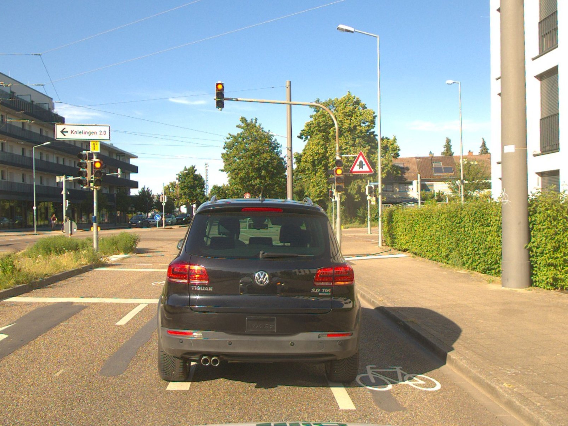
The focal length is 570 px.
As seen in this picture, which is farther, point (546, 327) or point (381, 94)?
point (381, 94)

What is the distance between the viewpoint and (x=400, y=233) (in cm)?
2092

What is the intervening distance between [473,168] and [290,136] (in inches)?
886

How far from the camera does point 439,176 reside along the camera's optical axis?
72334 mm

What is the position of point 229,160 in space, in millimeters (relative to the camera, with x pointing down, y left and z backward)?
(-6052, 6624, -69733)

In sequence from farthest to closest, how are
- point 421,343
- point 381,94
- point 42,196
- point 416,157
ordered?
point 416,157 → point 42,196 → point 381,94 → point 421,343

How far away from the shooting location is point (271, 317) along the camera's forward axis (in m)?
4.74

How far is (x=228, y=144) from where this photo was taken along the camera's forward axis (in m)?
68.3

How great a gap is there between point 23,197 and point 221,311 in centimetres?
6462

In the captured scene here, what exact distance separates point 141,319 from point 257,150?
58.5m

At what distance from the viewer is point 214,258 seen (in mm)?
4844

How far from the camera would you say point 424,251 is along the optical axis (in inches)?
719

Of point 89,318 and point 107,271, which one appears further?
point 107,271

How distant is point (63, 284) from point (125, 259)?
6935 millimetres

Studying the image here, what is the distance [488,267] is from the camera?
530 inches

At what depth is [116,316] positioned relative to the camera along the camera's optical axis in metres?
8.62

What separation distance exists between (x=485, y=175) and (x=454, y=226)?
164ft

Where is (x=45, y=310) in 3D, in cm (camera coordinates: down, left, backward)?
(146, 377, -899)

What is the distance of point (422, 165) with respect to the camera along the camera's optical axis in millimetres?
75567

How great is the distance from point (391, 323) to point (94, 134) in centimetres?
1387

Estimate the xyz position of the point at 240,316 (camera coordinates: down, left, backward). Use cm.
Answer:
(82, 36, -474)

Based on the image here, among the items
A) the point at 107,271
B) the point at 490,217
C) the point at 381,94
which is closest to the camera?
the point at 490,217

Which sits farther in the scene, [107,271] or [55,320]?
[107,271]
